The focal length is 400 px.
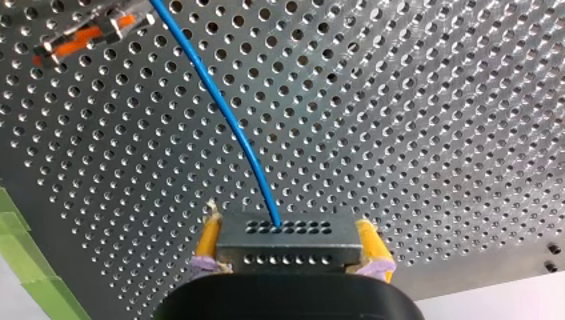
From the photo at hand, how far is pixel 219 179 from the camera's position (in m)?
0.37

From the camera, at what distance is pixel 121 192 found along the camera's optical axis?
372mm

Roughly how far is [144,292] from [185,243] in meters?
0.09

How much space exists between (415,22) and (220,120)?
0.560ft

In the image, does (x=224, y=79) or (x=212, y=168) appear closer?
(x=224, y=79)

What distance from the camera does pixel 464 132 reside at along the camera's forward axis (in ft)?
1.17

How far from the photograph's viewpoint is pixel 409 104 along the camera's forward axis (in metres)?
0.34

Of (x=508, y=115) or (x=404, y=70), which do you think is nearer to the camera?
(x=404, y=70)

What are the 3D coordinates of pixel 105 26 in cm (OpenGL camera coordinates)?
(-6.1, 5.0, -13.8)

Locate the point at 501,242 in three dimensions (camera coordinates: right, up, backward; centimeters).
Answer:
(23.7, -7.7, -43.9)

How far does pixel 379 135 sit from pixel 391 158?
2.8cm

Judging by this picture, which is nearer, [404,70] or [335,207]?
[404,70]

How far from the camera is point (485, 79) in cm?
33.2

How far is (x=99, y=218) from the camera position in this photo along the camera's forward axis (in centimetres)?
38.9

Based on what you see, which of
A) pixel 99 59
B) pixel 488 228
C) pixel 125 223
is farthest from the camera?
pixel 488 228

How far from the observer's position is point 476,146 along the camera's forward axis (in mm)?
367

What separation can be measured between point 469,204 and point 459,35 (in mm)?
174

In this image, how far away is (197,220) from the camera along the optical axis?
0.40m

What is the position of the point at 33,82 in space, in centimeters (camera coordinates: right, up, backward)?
(-19.3, 6.9, -31.1)

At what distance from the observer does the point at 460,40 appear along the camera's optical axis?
0.31 m

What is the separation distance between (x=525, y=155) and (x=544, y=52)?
9.9cm

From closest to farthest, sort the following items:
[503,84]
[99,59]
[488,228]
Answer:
[99,59] → [503,84] → [488,228]

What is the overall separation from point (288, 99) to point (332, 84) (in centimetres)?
3.8
